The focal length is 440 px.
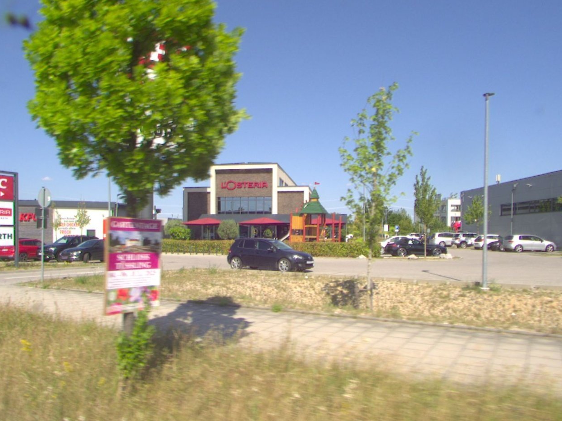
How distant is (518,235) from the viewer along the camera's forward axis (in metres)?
38.6

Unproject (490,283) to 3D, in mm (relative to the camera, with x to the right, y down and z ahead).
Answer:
(6710, 2286, 14475)

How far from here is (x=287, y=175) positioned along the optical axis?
60.4m

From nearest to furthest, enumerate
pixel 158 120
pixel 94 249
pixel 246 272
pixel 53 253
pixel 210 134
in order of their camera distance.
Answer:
pixel 158 120
pixel 210 134
pixel 246 272
pixel 94 249
pixel 53 253

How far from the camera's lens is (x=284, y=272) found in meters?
18.5

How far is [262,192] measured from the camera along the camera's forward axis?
5177 centimetres

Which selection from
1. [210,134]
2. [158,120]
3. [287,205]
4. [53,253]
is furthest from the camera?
[287,205]

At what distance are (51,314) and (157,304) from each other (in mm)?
4177

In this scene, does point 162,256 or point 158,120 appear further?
point 162,256

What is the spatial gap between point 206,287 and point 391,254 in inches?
860

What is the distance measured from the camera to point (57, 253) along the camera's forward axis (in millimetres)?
28969

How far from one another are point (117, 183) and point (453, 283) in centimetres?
1356

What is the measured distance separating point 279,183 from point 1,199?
3521 centimetres

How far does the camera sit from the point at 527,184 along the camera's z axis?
1755 inches

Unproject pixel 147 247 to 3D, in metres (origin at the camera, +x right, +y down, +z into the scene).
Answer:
(-1.30, 0.35, 4.22)

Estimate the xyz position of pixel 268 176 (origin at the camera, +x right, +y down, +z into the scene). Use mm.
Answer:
(-1523, -3761, 51777)

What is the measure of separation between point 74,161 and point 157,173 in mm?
708

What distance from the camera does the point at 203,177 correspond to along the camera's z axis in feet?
15.8

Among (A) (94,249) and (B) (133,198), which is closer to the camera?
(B) (133,198)

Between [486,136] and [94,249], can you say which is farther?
[94,249]

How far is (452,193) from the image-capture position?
29743 mm

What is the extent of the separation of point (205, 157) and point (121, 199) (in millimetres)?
929

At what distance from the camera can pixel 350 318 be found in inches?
295
